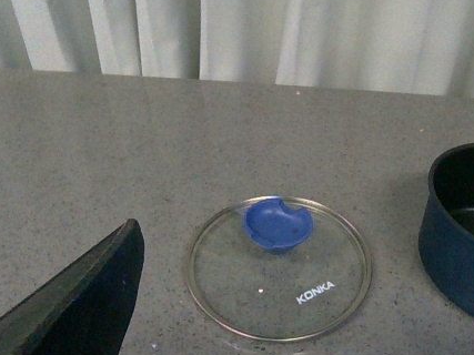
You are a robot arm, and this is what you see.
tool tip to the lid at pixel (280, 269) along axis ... 21.5 cm
